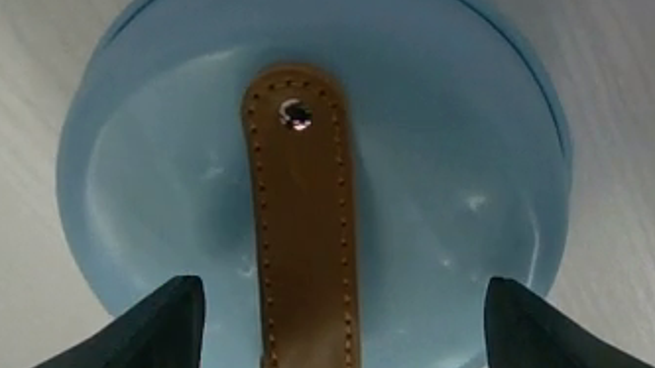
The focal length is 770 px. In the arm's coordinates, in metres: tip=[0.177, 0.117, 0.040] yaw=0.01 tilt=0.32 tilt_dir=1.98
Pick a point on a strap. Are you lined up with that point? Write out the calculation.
Strap: pixel (294, 111)
Going straight down, the gripper lands at: (343, 297)
Offset right in the picture ≈ -0.008 m
Offset up in the picture ≈ 0.037 m
Picture right, in the arm's axes = (cos(yaw), sin(yaw)) = (cos(0.01), sin(0.01)) = (1.000, 0.010)
Picture up, in the arm's axes = (-sin(yaw), cos(yaw)) = (-0.010, 1.000)
Move = offset right * picture right + offset up * picture up = -0.008 * (1.000, 0.010) + 0.037 * (-0.010, 1.000) = (-0.008, 0.037) m
Target = tip + move = (0.177, 0.117) + (-0.008, 0.037) = (0.169, 0.154) m
Length of the move = sqrt((-0.008)^2 + 0.037^2) = 0.038 m
Lined up (within 0.02 m)? 0.038 >= 0.02, so no
